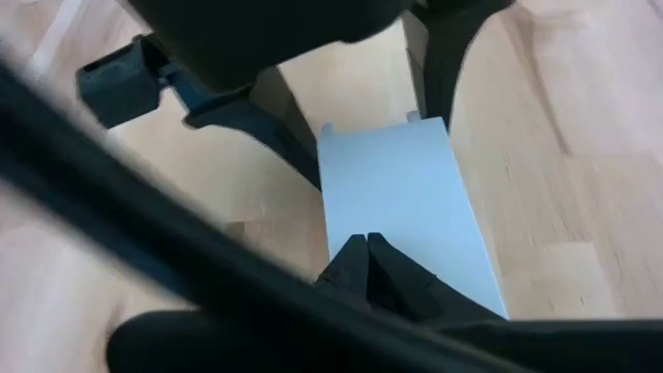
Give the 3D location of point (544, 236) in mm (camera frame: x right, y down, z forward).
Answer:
(83, 19, 131)

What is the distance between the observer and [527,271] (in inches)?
4.98

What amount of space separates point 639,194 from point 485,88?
0.076m

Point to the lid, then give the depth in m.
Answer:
[399, 197], 0.108 m

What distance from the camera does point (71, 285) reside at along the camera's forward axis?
0.474ft

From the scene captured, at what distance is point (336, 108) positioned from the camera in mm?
176

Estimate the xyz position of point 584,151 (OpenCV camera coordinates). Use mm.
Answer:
(107, -15, 142)

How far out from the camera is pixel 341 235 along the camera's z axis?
0.106m

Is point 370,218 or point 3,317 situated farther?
point 3,317

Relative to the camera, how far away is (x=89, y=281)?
0.473ft

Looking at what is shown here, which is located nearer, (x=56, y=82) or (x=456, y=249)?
(x=456, y=249)

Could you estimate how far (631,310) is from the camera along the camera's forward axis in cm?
11.8

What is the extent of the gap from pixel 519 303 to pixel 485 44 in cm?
12.6

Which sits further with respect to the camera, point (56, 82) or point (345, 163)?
point (56, 82)

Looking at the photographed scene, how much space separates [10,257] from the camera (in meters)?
0.152

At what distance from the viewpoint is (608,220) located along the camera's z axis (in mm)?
130

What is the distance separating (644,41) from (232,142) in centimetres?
20.6

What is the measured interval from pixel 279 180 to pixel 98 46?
0.150 metres
